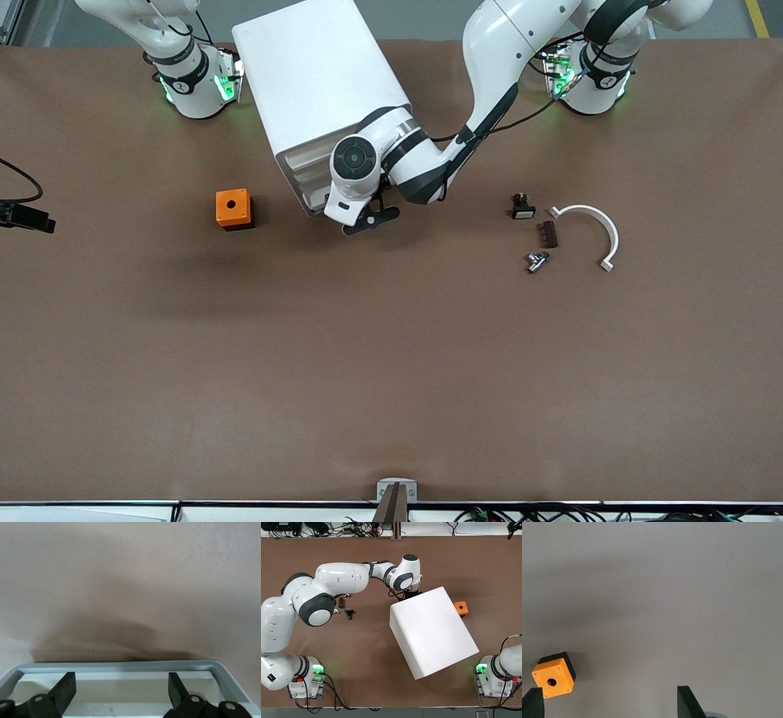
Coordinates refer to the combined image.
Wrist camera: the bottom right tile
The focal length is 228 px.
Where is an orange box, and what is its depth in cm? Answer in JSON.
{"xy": [553, 676], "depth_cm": 52.2}
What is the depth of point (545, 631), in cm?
55.6
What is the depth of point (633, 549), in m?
0.498
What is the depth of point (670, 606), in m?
0.541
